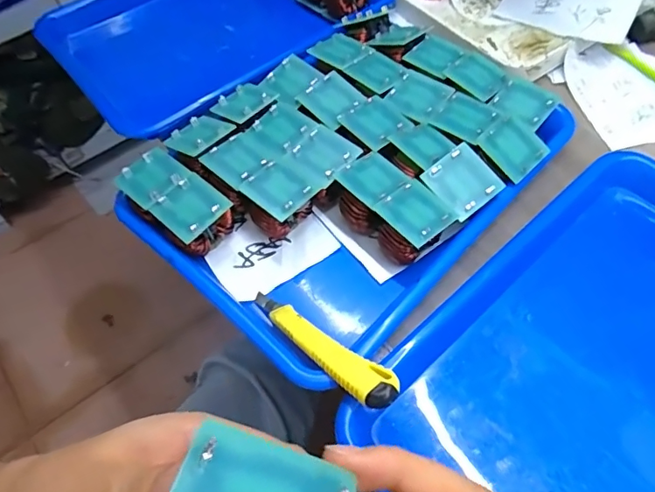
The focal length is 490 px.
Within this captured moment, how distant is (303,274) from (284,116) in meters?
0.138

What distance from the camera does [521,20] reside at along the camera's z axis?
1.666 feet

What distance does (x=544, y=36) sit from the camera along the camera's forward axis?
0.487 meters

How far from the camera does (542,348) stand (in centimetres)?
33.2

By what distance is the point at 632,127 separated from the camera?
0.448 m

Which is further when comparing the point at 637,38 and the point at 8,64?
the point at 8,64

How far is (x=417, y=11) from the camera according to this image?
54.6 cm

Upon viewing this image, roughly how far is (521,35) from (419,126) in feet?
0.620

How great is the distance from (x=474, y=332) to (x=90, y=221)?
1.357 meters

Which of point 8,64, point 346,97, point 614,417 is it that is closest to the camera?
point 614,417

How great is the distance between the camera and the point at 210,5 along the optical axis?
61.8 cm

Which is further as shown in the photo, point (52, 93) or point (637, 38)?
point (52, 93)

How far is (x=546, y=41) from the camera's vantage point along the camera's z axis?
0.481 meters

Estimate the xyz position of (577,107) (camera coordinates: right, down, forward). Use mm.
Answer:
(248, -136, 473)

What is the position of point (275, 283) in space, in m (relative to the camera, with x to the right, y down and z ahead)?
(-0.040, 0.029, 0.381)

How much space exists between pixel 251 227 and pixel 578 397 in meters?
0.277

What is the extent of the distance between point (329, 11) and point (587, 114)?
0.984 ft

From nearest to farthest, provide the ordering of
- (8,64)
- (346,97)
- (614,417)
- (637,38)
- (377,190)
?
(614,417) < (377,190) < (346,97) < (637,38) < (8,64)

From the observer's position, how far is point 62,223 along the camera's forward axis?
1449 mm

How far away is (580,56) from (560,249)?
0.251 m

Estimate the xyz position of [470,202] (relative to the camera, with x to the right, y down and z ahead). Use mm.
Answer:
(106, -31, 355)

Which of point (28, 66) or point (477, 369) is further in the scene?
point (28, 66)

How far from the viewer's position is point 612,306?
346 millimetres
